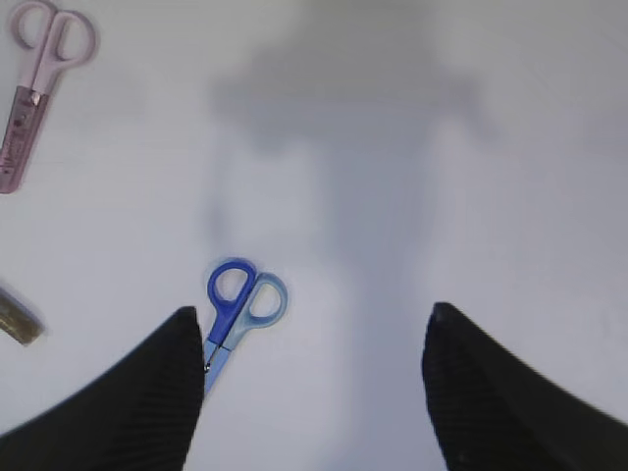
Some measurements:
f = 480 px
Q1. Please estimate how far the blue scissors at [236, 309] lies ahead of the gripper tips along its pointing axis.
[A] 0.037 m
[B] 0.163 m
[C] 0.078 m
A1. B

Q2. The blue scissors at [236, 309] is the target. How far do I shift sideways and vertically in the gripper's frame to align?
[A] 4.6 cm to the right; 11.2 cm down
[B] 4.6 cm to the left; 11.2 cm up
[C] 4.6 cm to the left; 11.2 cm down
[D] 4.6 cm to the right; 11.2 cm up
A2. C

